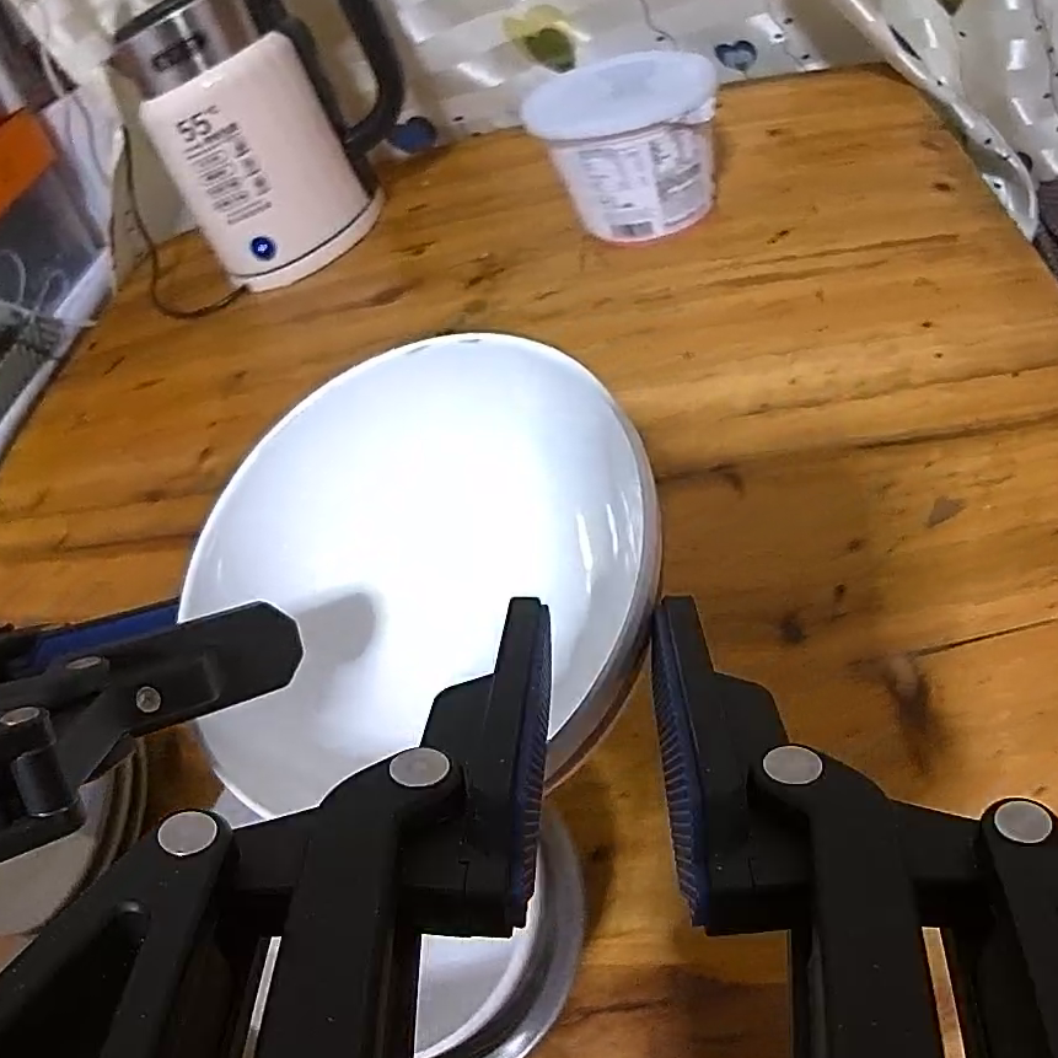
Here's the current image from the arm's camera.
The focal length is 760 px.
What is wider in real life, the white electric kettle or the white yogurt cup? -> the white electric kettle
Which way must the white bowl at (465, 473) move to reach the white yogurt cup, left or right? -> right
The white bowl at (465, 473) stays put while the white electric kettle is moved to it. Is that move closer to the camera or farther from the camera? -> closer
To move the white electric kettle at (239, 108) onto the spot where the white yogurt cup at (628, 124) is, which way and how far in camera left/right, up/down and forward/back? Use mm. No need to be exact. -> right 262 mm, down 60 mm, back 73 mm
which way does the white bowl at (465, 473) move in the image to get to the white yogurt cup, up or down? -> up
